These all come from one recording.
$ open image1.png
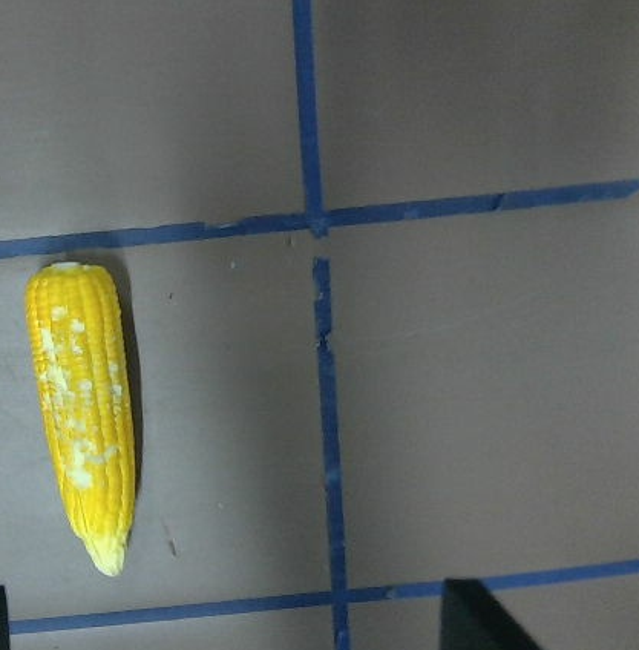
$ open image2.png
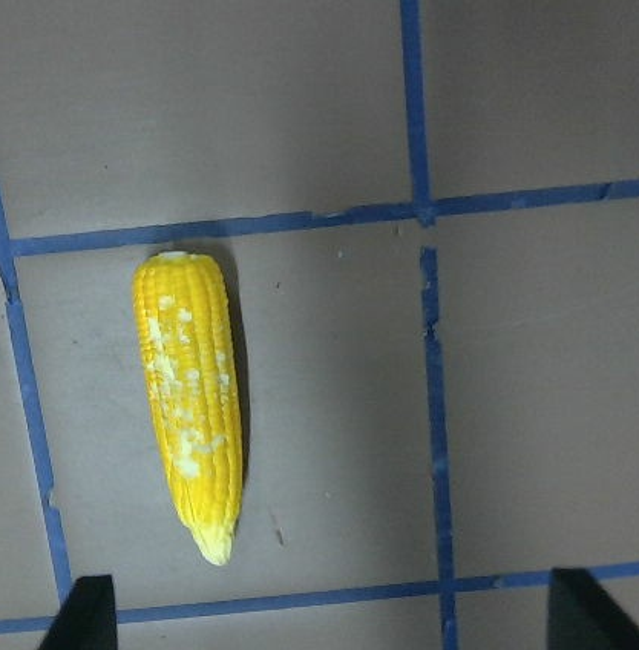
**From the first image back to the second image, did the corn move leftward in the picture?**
no

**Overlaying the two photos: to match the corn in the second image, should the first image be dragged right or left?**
right

